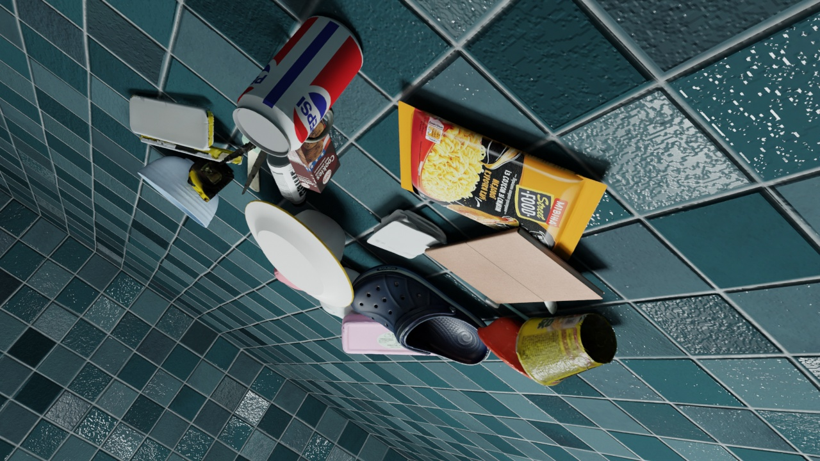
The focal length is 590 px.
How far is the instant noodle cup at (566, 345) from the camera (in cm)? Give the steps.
Opposite edges: (515, 349), (616, 349)
True size ≈ 13.9 cm
Size in the image = 616 - 515 = 101 px
Depth = focal length * true size / size in the image = 590 * 13.9 / 101 = 81.2 cm
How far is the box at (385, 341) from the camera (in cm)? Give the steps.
Opposite edges: (344, 351), (430, 353)
True size ≈ 16.3 cm
Size in the image = sqrt((430 - 344)^2 + (353 - 351)^2) = 86 px
Depth = focal length * true size / size in the image = 590 * 16.3 / 86 = 111.8 cm
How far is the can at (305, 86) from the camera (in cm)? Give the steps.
Opposite edges: (349, 29), (251, 143)
True size ≈ 14.5 cm
Size in the image = sqrt((349 - 251)^2 + (143 - 29)^2) = 150 px
Depth = focal length * true size / size in the image = 590 * 14.5 / 150 = 57.0 cm
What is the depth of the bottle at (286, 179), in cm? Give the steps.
Opposite edges: (272, 155), (299, 204)
True size ≈ 8.4 cm
Size in the image = sqrt((299 - 272)^2 + (204 - 155)^2) = 56 px
Depth = focal length * true size / size in the image = 590 * 8.4 / 56 = 88.5 cm
